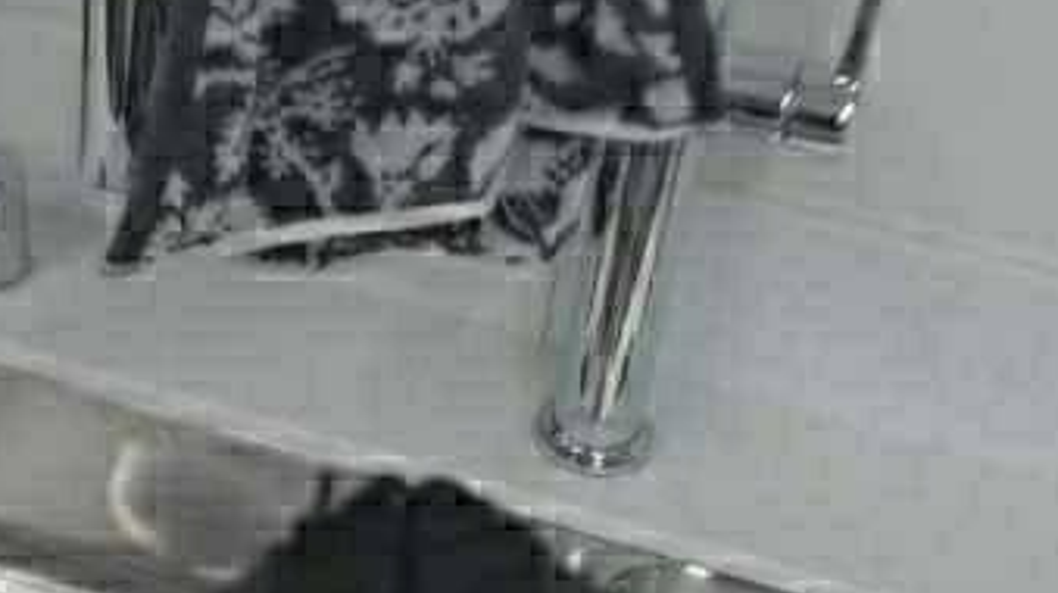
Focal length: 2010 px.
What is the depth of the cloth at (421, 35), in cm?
63.3
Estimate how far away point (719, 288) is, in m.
0.803
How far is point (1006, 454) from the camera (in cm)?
80.8
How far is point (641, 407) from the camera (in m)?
0.777
